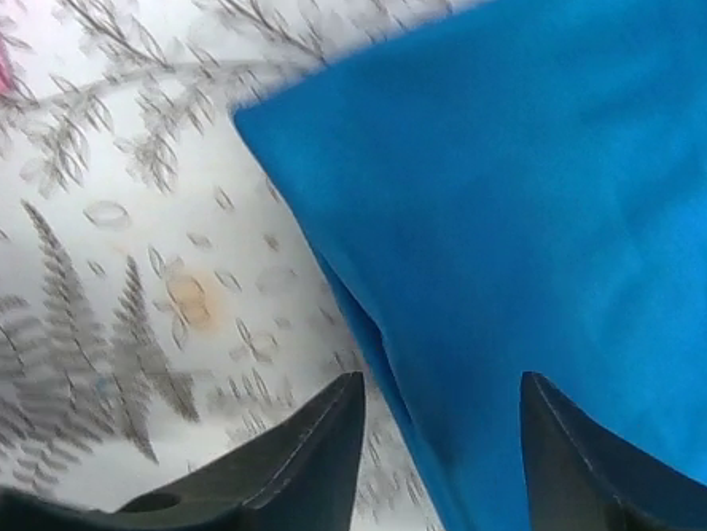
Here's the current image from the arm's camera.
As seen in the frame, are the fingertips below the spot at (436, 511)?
No
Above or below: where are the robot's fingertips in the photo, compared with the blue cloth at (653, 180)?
Below
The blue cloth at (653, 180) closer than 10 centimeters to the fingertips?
Yes
